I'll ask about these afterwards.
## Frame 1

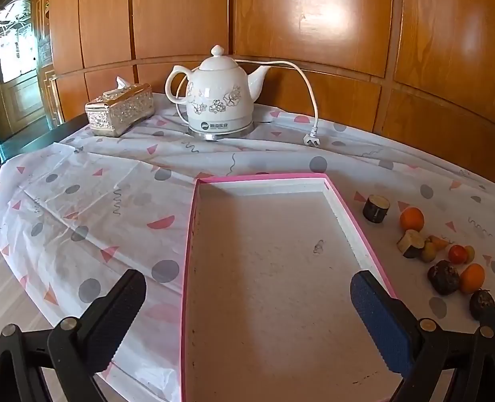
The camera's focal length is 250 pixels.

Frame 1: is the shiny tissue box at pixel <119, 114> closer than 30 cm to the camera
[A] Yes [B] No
B
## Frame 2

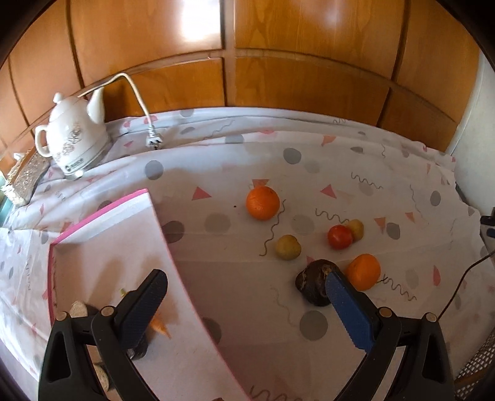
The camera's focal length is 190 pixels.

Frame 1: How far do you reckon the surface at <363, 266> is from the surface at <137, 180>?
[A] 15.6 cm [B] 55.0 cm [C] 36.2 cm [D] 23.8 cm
C
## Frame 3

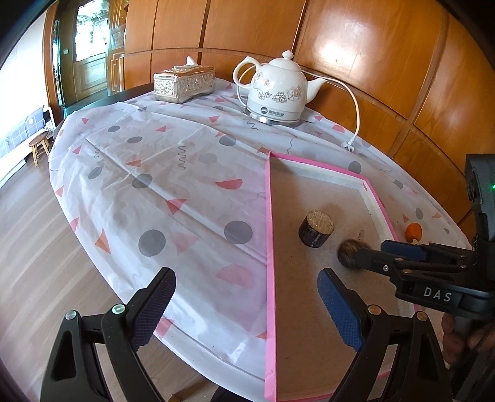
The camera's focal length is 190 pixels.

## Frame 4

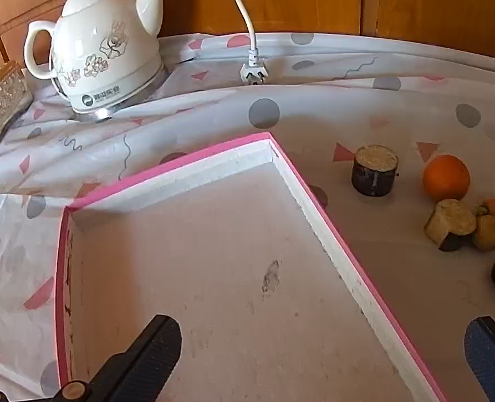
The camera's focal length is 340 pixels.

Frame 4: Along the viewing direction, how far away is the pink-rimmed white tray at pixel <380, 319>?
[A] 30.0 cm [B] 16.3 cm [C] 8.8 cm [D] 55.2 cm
B
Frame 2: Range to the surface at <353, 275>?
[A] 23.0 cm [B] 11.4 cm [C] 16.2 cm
C
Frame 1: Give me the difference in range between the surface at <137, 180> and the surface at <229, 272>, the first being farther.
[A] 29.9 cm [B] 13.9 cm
B
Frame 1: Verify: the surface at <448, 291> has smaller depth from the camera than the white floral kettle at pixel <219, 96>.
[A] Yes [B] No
A
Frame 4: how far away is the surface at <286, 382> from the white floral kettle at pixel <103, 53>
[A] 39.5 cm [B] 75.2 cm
A
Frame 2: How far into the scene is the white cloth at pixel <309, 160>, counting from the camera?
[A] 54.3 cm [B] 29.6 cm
B
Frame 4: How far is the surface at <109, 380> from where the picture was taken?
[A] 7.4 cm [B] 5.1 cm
A
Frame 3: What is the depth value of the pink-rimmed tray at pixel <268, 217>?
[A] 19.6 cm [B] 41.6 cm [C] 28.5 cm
A
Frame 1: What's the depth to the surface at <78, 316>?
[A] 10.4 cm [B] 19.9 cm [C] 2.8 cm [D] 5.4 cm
B
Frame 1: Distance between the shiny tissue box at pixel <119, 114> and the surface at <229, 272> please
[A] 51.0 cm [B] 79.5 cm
A
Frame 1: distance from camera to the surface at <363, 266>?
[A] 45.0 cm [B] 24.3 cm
B
